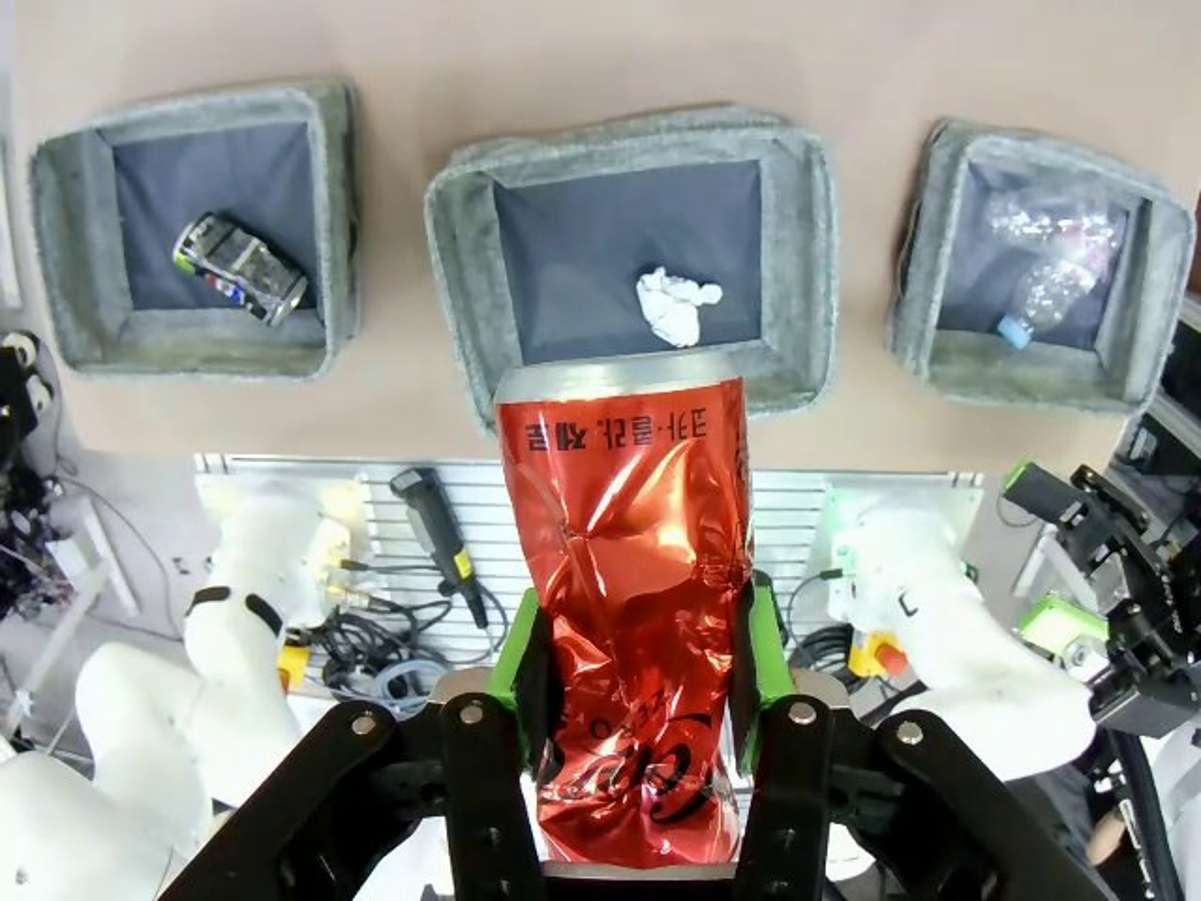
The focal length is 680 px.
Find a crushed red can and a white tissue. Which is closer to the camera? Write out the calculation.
Crushed red can: at (627, 479), depth ~ 12.9 cm
White tissue: at (668, 299), depth ~ 53.1 cm
Comparison: 12.9 < 53.1
Closer: crushed red can
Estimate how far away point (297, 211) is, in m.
0.471
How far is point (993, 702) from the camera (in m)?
0.502
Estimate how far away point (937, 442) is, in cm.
67.8
